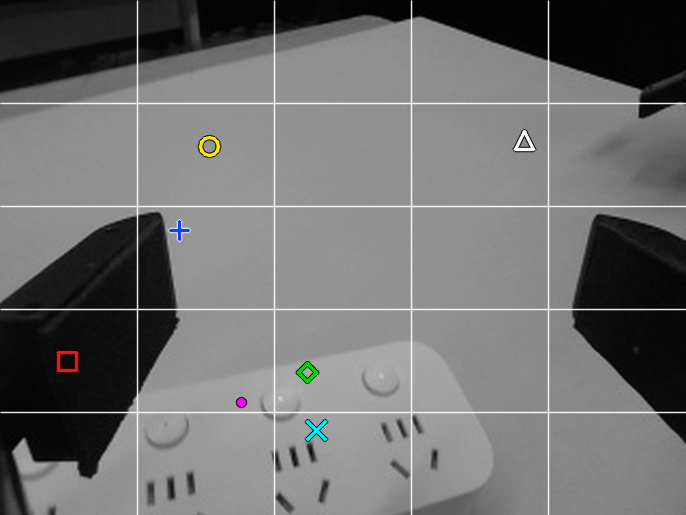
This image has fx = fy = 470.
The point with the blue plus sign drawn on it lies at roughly thirty centimetres from the camera.
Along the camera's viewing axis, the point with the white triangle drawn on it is forty-five centimetres out.
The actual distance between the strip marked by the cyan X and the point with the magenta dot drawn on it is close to three centimetres.
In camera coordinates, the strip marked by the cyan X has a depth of seventeen centimetres.
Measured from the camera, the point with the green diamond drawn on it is nineteen centimetres away.
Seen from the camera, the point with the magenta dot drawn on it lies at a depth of eighteen centimetres.
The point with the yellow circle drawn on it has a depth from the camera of thirty-nine centimetres.
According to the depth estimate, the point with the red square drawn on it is six centimetres from the camera.
